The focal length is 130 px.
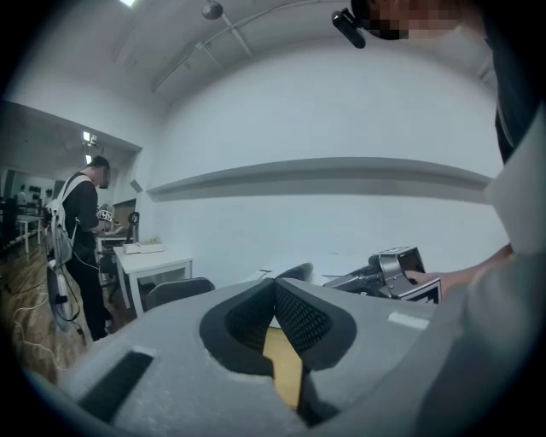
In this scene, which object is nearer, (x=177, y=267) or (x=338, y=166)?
(x=338, y=166)

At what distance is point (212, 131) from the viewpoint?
947mm

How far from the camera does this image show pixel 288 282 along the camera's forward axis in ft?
0.314

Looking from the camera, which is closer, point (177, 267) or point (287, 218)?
point (287, 218)

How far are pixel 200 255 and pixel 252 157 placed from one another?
977 millimetres

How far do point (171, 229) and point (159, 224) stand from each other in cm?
36.8

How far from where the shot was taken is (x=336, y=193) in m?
0.719

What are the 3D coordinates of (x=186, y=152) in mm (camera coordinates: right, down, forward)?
(-887, -651, 1072)

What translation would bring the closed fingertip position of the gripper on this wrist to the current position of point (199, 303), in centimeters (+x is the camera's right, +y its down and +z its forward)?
(-5.4, -0.1, -4.7)

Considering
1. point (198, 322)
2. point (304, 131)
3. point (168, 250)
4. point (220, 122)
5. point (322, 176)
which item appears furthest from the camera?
point (168, 250)

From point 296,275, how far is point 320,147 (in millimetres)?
649

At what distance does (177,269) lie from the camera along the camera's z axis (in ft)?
3.329

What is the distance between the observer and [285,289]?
3.40 inches

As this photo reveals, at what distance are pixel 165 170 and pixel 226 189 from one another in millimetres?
969

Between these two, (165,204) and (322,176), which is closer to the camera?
(322,176)

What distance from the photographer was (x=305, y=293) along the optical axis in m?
0.078

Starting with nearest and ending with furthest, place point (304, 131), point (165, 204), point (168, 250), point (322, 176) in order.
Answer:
point (304, 131) < point (322, 176) < point (168, 250) < point (165, 204)

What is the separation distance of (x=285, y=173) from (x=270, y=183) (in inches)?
5.02

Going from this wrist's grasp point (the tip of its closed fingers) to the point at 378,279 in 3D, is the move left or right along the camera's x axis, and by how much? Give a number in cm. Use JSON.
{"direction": "right", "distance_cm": 15.3}

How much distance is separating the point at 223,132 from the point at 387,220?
131.0 centimetres

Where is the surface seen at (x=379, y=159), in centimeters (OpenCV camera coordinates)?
(53.1, -29.3, 51.5)

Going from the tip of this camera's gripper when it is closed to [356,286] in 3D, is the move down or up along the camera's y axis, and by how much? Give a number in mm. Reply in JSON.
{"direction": "down", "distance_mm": 63}

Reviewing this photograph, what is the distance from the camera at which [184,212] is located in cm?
121.8

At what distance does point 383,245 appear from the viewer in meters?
0.595

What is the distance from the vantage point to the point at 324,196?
0.743 metres

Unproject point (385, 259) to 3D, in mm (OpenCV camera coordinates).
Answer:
(175, 67, 162)

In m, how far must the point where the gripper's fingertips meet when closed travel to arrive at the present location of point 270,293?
0.021
